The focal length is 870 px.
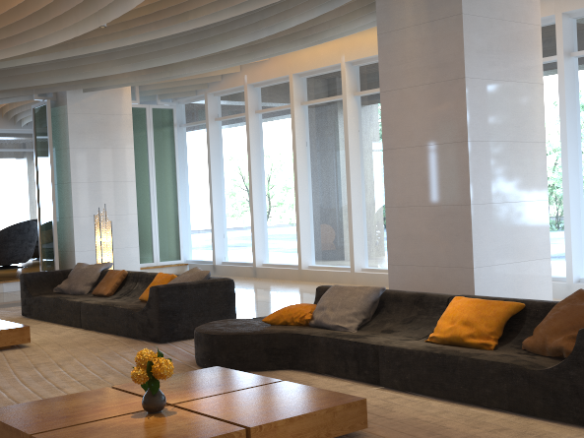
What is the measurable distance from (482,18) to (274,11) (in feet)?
10.1

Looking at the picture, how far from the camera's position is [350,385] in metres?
6.32

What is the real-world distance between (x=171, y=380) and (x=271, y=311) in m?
5.17

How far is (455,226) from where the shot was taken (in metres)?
8.64

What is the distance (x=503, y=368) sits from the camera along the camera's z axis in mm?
5224

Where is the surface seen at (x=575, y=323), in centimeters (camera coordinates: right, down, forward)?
(177, 65, 533)

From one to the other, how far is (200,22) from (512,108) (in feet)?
13.0

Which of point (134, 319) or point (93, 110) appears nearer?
point (134, 319)

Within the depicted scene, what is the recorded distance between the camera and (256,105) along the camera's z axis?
16.0 meters

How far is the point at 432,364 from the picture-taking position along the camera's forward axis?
5.71m

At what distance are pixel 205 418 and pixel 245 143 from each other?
470 inches

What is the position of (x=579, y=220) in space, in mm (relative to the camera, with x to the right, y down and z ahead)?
(3536, 25, 10481)

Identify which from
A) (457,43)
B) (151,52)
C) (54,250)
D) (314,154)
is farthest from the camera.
(54,250)

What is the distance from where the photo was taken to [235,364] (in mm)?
7059

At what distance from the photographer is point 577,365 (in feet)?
15.7

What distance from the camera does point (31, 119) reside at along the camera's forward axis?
21.1 metres

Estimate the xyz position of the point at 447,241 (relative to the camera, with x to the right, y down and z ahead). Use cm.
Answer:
(157, 23, 873)

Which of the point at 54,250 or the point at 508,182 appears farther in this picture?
the point at 54,250

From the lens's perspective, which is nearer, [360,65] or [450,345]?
[450,345]

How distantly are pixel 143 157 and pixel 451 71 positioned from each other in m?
10.0

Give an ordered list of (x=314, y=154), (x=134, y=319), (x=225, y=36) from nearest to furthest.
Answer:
(x=134, y=319)
(x=225, y=36)
(x=314, y=154)

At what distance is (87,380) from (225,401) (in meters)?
2.39

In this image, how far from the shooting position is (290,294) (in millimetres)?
12796
